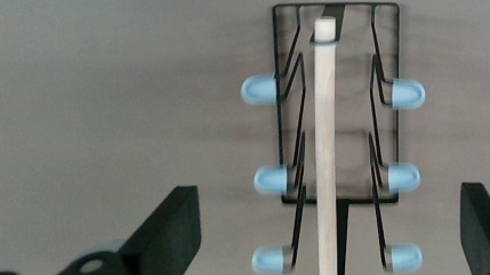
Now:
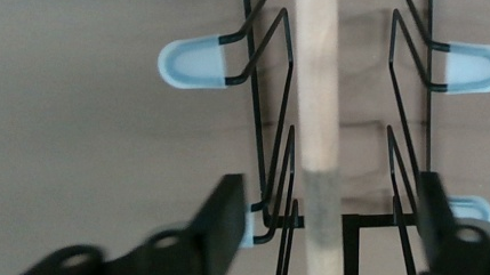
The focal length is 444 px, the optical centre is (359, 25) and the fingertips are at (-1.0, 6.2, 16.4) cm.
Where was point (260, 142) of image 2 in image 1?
[281, 143]
